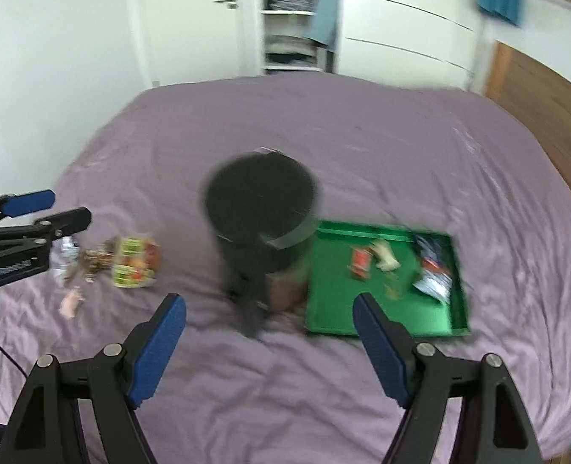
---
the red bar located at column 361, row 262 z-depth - 0.457m
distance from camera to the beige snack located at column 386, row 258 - 0.458m
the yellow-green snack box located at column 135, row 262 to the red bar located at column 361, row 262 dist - 0.393m
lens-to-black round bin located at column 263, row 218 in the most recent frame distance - 0.251m
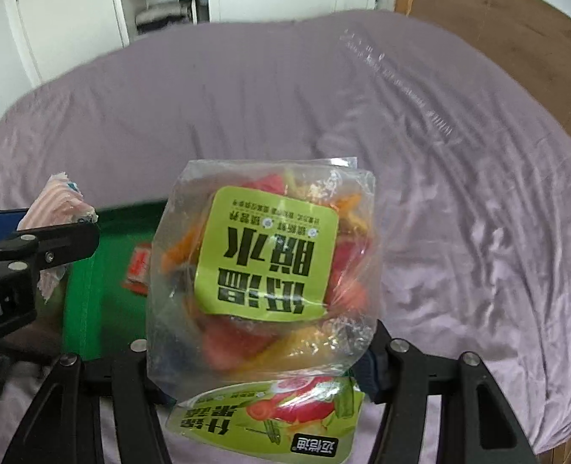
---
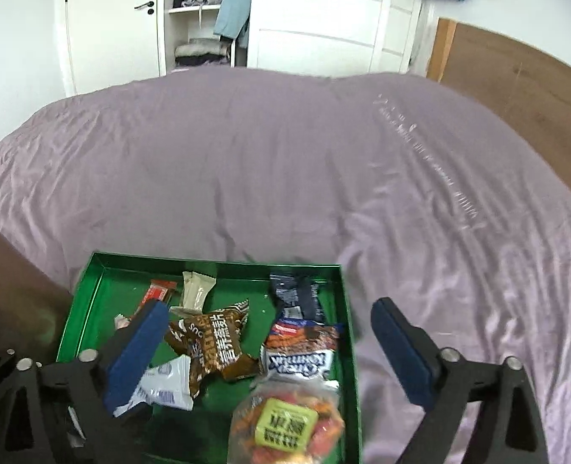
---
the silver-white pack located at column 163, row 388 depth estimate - 0.167m
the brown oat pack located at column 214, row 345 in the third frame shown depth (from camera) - 0.199m
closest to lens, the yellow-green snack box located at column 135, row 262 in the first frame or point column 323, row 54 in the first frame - the yellow-green snack box located at column 135, row 262 in the first frame
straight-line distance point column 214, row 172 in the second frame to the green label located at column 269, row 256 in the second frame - 0.035m
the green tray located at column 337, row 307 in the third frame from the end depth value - 0.418m
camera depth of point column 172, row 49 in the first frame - 1.559m
